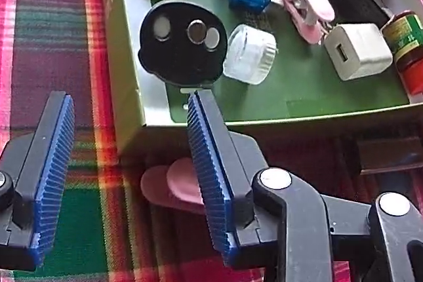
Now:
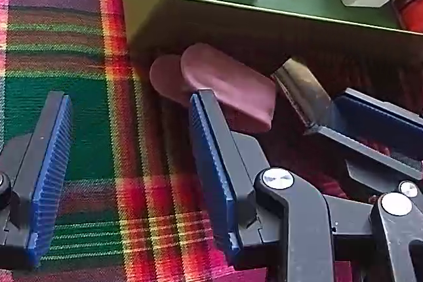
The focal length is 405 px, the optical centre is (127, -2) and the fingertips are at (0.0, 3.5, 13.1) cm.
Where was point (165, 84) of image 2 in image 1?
[154, 192]
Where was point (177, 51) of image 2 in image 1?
[165, 162]
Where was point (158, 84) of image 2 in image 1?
[147, 193]
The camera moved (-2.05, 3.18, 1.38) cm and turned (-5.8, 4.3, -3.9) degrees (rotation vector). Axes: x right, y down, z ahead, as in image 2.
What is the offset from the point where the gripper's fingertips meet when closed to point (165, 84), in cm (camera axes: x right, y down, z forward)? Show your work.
Same point in image 1: (154, 192)
Lens distortion: too large to triangulate
Estimated depth ≈ 14.4 cm
Right of the camera = (x − centre x) × depth ÷ focal length = (165 − 127) × 14.4 ÷ 405 = 1.4 cm
Down from the camera = (y − centre y) × depth ÷ focal length = (84 − (-2)) × 14.4 ÷ 405 = 3.1 cm
Offset = (right, down, depth) − fingertips = (1.4, 3.1, 14.4) − (0.0, 3.5, 13.1) = (1.4, -0.4, 1.3) cm
Between the fingers? maybe
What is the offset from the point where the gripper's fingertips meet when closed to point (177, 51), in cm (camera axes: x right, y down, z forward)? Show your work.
Same point in image 1: (165, 162)
Lens distortion: too large to triangulate
Estimated depth ≈ 16.2 cm
Right of the camera = (x − centre x) × depth ÷ focal length = (177 − 127) × 16.2 ÷ 405 = 2.0 cm
Down from the camera = (y − centre y) × depth ÷ focal length = (51 − (-2)) × 16.2 ÷ 405 = 2.1 cm
Offset = (right, down, depth) − fingertips = (2.0, 2.1, 16.2) − (0.0, 3.5, 13.1) = (2.0, -1.4, 3.1) cm
Between the fingers? no
